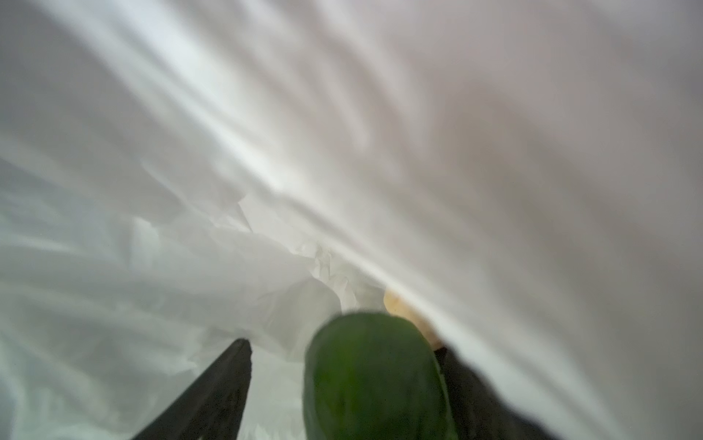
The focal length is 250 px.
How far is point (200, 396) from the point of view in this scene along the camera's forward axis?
6.6 cm

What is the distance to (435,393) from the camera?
0.289 feet

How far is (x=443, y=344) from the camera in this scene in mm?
146

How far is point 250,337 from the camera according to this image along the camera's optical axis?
0.706 feet

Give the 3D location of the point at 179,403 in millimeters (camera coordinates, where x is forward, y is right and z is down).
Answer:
(64, -44, 46)

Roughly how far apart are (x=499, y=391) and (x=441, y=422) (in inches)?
3.32

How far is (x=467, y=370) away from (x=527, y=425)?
2.1cm

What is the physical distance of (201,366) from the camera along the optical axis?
0.218 metres

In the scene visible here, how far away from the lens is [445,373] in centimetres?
9.1

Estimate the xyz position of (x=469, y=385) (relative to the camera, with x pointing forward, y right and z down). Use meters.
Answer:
(0.076, 0.037, 0.050)

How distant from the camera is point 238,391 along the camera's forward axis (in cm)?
8.5

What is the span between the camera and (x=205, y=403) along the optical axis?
0.215ft
